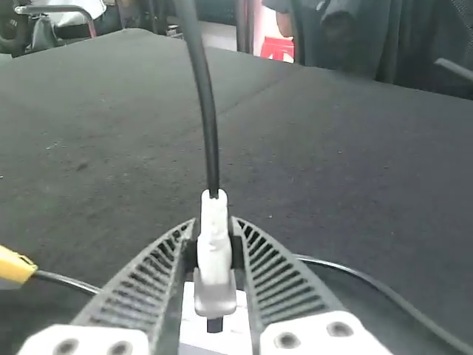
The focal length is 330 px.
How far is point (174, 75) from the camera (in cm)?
40.3
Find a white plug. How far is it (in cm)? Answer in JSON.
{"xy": [213, 244], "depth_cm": 11.7}
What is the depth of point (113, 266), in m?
0.188
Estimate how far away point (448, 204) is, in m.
0.224
